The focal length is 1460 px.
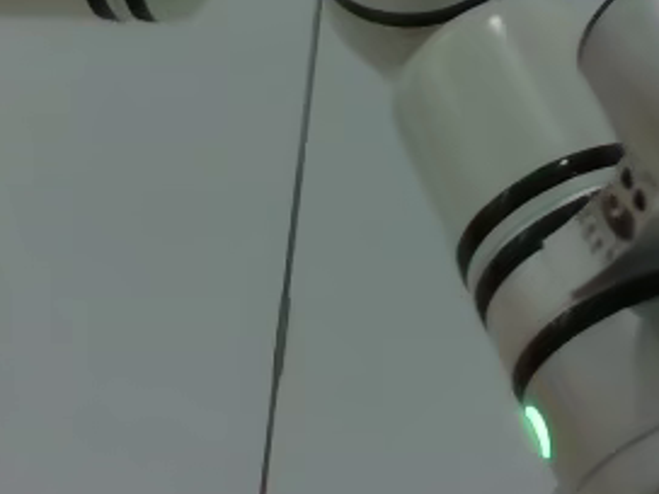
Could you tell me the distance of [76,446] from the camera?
2.639 feet

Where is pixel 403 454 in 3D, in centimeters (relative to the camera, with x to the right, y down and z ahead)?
(4.2, 11.8, 83.8)

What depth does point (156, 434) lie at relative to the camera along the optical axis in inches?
31.96

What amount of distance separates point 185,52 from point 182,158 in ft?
0.190

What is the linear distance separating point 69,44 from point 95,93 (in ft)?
0.097

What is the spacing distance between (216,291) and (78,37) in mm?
158

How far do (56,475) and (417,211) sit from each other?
0.249 metres

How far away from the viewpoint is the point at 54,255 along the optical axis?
2.607 ft

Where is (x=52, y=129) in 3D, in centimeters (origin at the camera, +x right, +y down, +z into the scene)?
(-15.0, -6.4, 78.9)

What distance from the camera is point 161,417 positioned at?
2.663 ft

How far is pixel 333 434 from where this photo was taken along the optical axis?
0.829 metres

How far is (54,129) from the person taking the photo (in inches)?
31.07

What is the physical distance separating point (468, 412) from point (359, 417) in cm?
6.3

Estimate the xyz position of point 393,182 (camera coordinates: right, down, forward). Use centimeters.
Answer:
(3.6, -3.6, 82.4)

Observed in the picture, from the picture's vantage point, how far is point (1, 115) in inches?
30.85

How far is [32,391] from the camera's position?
0.798m

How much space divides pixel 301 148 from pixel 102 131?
11.0cm

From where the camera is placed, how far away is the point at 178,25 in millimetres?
797
